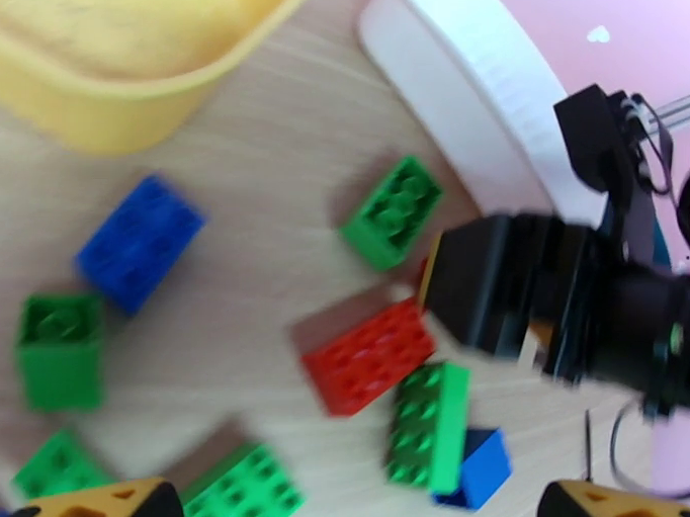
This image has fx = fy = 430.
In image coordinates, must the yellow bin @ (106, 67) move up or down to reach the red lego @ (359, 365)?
Down.

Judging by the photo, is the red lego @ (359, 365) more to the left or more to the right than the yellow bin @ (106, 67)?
Right.

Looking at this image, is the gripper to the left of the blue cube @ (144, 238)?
No.

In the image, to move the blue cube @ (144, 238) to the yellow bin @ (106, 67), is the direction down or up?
Up.

